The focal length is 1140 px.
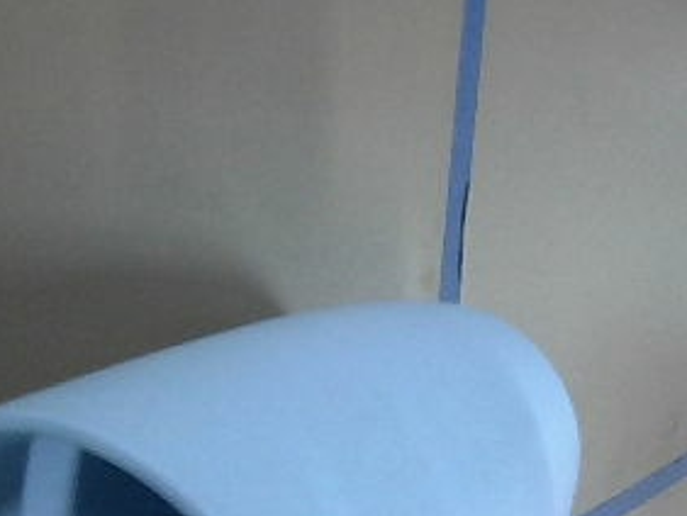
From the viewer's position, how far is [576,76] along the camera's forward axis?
12.46 inches

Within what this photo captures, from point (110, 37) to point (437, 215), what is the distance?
10.6cm

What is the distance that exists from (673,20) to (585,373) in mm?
115

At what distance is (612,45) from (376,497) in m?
0.221

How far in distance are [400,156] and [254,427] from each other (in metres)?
0.122

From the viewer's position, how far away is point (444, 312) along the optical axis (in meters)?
0.205

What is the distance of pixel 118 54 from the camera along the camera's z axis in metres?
0.187

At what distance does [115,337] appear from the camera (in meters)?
0.194

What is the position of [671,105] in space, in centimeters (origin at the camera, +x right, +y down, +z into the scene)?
(10.7, -5.0, 37.6)

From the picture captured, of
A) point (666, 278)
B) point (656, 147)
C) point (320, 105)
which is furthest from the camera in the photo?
point (666, 278)

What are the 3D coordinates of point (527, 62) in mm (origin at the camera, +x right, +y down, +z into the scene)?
(47, -50, 293)

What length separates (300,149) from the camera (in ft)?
0.742

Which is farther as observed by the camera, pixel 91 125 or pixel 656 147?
pixel 656 147

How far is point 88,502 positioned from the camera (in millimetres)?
185

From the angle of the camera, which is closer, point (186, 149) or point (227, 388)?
point (227, 388)

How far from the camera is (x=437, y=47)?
260mm

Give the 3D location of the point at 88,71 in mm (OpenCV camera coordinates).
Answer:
(-40, -29, 182)

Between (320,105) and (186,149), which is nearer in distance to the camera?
(186,149)

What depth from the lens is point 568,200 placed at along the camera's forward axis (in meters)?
0.325

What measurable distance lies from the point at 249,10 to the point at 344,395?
84 mm

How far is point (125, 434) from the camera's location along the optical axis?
134 millimetres

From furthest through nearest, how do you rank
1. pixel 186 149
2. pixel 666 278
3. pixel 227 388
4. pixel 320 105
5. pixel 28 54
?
pixel 666 278 > pixel 320 105 > pixel 186 149 > pixel 28 54 > pixel 227 388

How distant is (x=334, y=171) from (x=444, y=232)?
46mm
